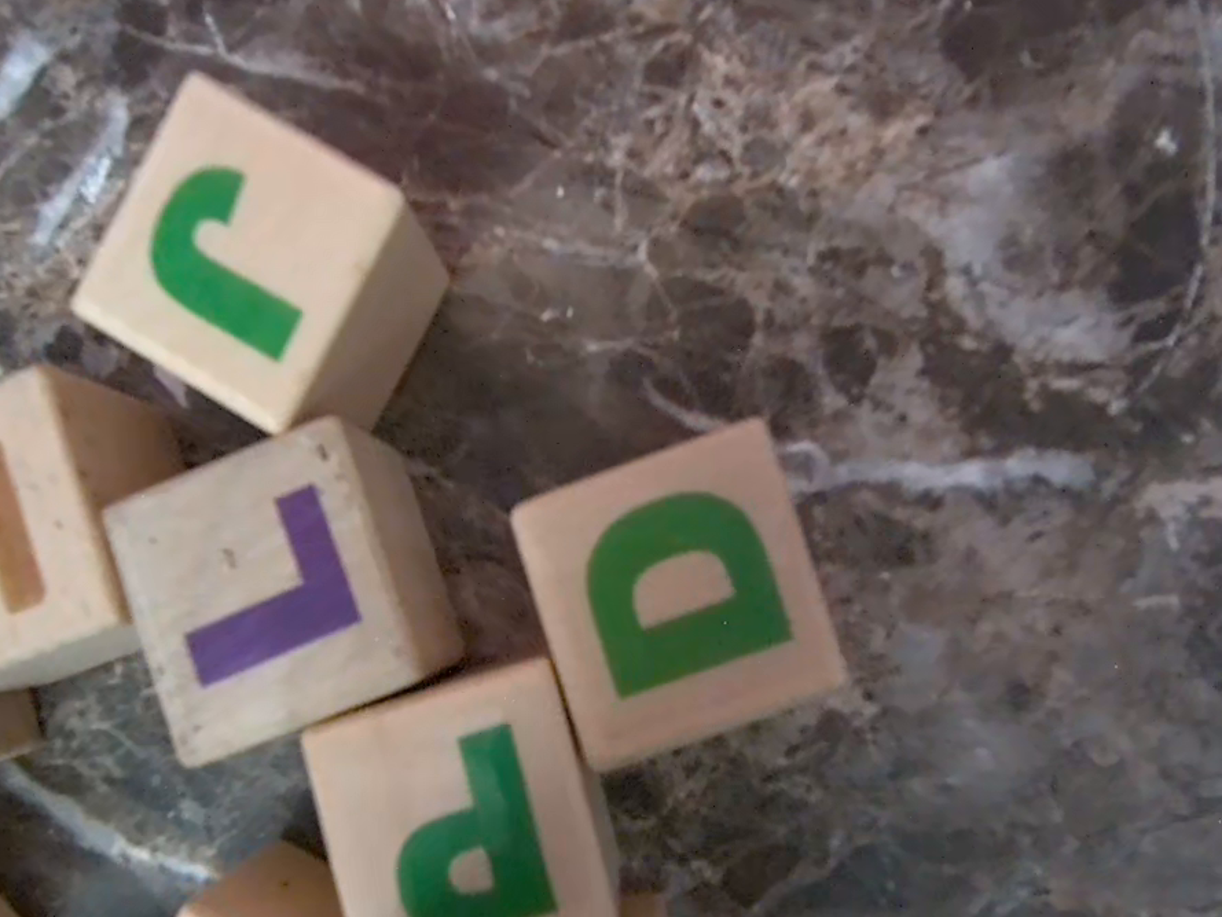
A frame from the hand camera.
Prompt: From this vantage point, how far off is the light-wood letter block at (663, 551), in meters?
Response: Approximately 0.101 m.

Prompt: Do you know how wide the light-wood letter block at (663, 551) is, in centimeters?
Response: Approximately 2.9 cm.

